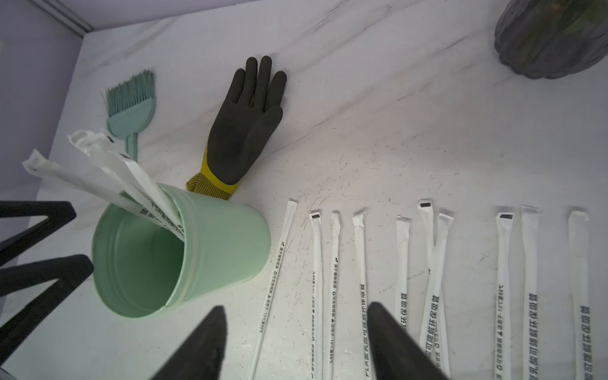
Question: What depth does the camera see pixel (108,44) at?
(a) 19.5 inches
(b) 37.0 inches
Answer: a

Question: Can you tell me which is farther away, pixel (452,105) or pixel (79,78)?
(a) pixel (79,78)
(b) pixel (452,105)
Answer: a

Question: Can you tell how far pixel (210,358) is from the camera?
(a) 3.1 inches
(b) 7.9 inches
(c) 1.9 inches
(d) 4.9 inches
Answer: a

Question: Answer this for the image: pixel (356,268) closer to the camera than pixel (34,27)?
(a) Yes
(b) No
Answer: a

